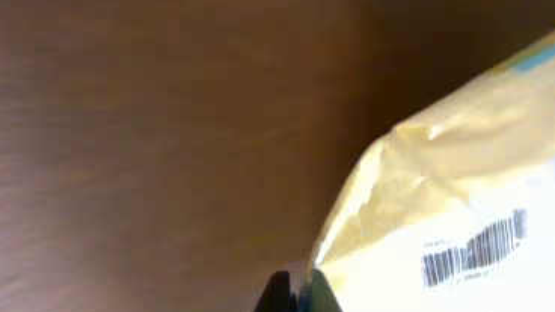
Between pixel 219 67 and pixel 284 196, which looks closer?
pixel 219 67

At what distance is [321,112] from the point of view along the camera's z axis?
0.454 ft

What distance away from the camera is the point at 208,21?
0.375 ft

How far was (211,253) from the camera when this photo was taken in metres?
0.151

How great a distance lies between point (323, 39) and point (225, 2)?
2.8 cm

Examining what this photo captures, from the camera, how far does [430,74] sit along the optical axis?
14.5 centimetres

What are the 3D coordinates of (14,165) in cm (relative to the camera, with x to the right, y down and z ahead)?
(-6.1, 0.2, 11.6)

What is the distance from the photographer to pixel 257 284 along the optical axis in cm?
16.5

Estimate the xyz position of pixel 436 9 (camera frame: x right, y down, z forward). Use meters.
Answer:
(0.045, -0.041, 0.134)

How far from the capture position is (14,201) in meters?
0.121

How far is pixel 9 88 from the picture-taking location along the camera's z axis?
0.107 metres

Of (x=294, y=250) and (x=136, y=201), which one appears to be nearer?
(x=136, y=201)

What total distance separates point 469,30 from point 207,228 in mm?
97

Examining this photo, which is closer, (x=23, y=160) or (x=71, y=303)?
(x=23, y=160)

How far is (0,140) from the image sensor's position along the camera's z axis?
11.2 cm

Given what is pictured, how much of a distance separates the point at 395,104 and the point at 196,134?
60mm

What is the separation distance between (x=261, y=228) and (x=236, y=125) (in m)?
0.038

